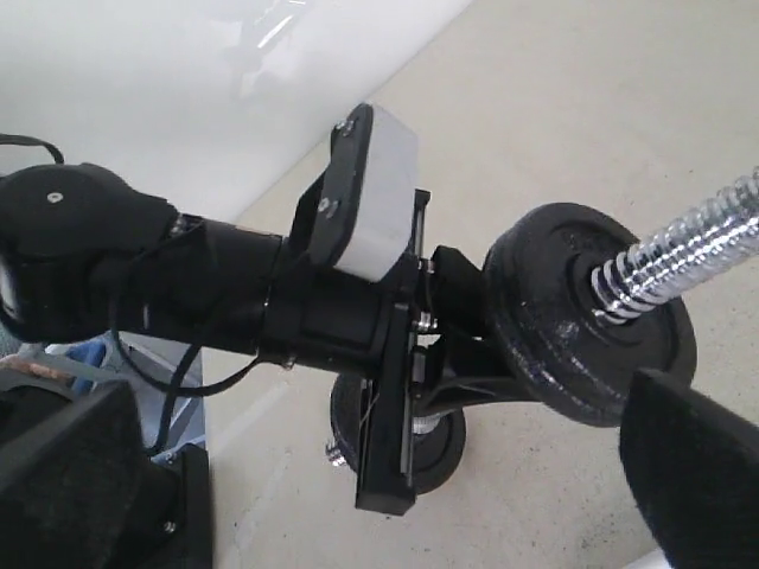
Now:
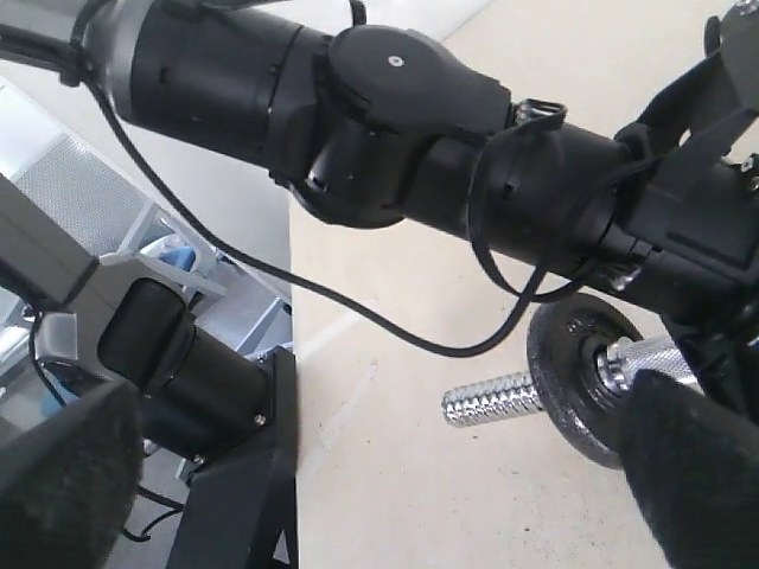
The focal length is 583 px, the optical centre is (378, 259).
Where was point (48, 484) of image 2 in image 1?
on the gripper
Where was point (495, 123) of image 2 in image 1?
moved
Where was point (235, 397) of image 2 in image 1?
[141, 506]
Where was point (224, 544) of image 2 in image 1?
out of view
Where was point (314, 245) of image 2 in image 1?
hidden
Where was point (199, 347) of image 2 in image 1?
hidden
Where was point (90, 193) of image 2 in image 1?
out of view
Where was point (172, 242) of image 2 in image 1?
hidden
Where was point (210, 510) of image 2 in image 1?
out of view
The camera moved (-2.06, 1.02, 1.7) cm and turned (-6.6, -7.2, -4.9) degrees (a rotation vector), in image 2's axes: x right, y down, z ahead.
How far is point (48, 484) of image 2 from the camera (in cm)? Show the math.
Same point in image 1: it moves with the camera, so can't triangulate
Depth by eye ≈ 9.1 cm
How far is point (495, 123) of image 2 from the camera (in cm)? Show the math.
Same point in image 1: it moved, so can't triangulate
Depth by eye ≈ 21.6 cm
